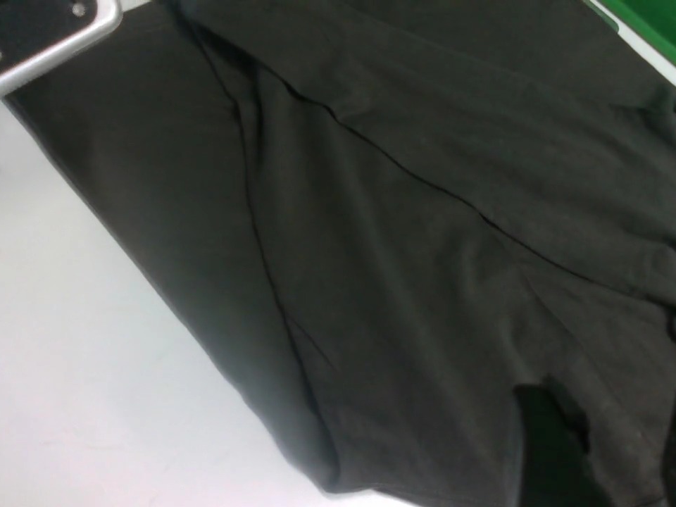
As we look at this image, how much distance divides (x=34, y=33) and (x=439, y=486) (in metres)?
0.328

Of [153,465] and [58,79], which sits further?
[58,79]

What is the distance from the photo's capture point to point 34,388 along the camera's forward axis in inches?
15.32

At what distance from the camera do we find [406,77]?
0.545m

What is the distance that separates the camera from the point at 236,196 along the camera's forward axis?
47.2 cm

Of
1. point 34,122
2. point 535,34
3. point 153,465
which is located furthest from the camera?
point 535,34

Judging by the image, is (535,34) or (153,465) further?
(535,34)

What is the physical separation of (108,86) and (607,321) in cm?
41.7

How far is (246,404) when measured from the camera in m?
0.404

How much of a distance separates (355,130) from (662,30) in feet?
1.117

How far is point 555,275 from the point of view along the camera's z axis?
484 mm

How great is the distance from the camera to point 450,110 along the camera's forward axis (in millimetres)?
542

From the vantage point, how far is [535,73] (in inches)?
22.69

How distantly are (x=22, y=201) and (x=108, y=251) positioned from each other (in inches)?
2.64

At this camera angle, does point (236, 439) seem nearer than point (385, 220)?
Yes

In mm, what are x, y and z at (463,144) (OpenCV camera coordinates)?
(104, -90, 524)

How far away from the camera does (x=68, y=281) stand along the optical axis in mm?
423

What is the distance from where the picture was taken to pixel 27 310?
410 mm

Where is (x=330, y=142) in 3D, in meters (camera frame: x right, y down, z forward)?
(-0.006, -0.087, 0.503)

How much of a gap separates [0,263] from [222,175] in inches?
6.07

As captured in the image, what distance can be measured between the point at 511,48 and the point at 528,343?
11.38 inches

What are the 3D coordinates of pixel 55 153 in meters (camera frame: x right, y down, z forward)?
(-0.197, -0.070, 0.464)

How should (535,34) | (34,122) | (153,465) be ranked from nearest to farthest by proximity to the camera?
(153,465) → (34,122) → (535,34)
